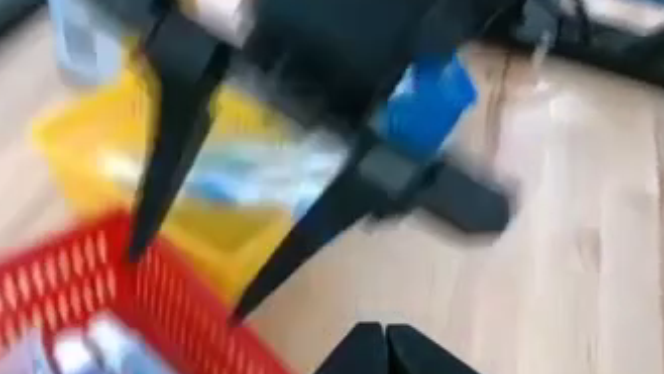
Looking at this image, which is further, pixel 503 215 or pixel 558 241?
pixel 558 241

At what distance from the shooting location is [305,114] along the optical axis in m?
0.253

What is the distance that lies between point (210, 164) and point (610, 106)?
1.251 feet

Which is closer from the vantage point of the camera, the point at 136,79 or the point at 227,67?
the point at 227,67

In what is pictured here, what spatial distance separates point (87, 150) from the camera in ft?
1.324

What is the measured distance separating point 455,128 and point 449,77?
0.147ft

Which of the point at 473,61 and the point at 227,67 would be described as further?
the point at 473,61

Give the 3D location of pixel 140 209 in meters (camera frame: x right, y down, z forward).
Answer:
(-0.070, 0.008, 0.240)

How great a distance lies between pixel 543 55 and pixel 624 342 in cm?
32.1

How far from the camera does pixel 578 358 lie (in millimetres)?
377

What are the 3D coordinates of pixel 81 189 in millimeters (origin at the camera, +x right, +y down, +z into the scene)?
(-138, 1, 359)

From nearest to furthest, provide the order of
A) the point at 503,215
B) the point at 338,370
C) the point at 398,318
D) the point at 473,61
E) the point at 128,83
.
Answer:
the point at 338,370 → the point at 503,215 → the point at 398,318 → the point at 128,83 → the point at 473,61

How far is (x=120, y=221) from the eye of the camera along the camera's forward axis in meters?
0.335

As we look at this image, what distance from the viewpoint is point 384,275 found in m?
0.402

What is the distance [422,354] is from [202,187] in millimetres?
283

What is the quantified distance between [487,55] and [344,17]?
42.6cm

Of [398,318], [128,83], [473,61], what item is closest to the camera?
[398,318]

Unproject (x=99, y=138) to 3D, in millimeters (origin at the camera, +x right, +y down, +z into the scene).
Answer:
(-145, -30, 410)

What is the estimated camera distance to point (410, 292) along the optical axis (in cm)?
39.5

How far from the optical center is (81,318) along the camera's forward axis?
1.126ft

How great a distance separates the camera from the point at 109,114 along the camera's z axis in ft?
1.348

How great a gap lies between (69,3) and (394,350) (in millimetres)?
433

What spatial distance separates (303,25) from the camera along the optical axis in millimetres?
226
